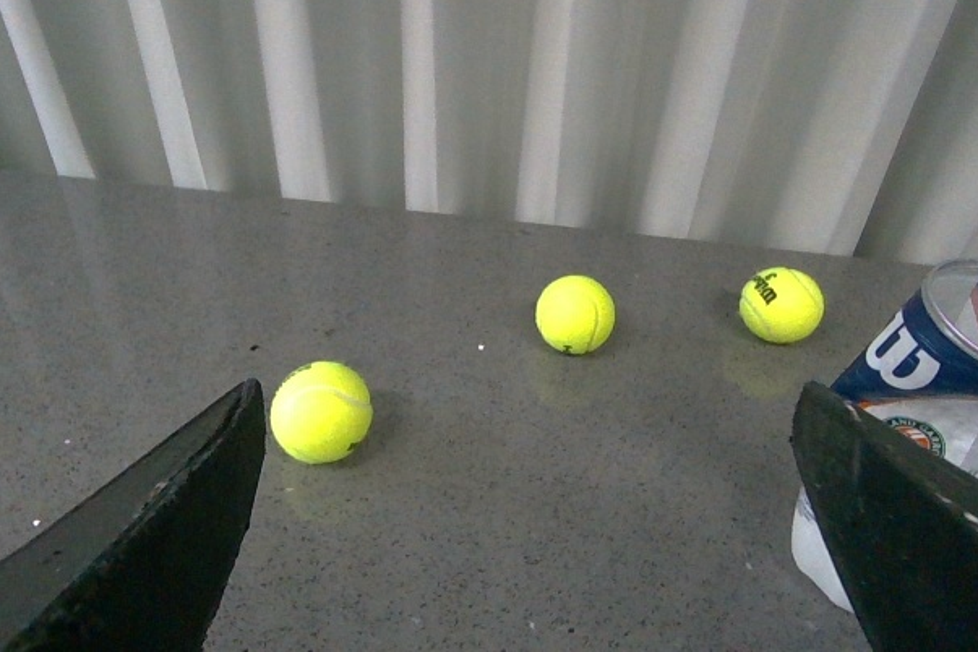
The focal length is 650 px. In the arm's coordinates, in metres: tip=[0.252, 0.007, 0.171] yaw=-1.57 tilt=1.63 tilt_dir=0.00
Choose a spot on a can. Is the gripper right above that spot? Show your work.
Can: at (915, 411)
Going straight down, the gripper lands: below the picture
Error right in the picture ≈ 0.213 m
Error up in the picture ≈ 0.165 m
Picture right, in the arm's axes = (cos(yaw), sin(yaw)) = (cos(-1.57), sin(-1.57)) = (0.001, -1.000)
Picture up, in the arm's axes = (-sin(yaw), cos(yaw)) = (1.000, 0.001)
Move = error right * picture right + error up * picture up = 0.213 * (0.001, -1.000) + 0.165 * (1.000, 0.001) = (0.165, -0.213) m
New position = tip + move = (0.252, 0.007) + (0.165, -0.213) = (0.417, -0.206) m
Distance to move = sqrt(0.165^2 + (-0.213)^2) = 0.269 m
Lined up (within 0.02 m)? 0.269 >= 0.02, so no
